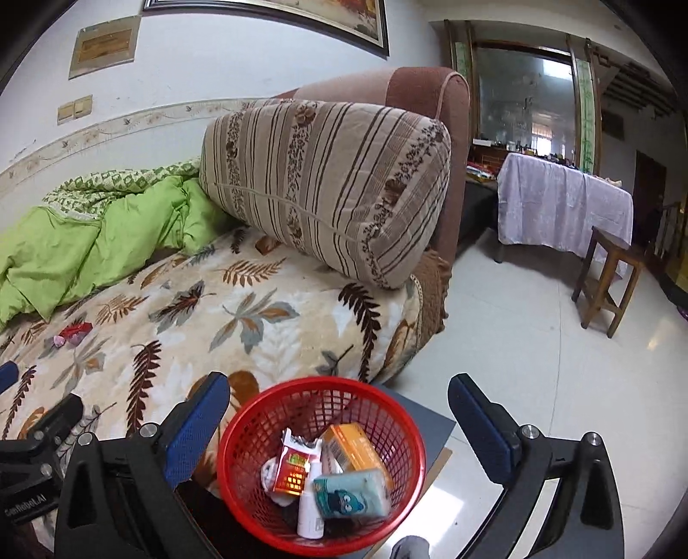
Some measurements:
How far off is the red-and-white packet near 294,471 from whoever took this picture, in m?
approximately 0.263 m
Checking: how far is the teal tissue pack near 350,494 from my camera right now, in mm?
approximately 207 mm
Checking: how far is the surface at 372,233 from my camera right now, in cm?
approximately 40.6 cm
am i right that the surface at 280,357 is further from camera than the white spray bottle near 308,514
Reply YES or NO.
YES
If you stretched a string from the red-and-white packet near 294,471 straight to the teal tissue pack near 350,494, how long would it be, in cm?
approximately 8.6 cm
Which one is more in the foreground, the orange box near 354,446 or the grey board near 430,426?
the orange box
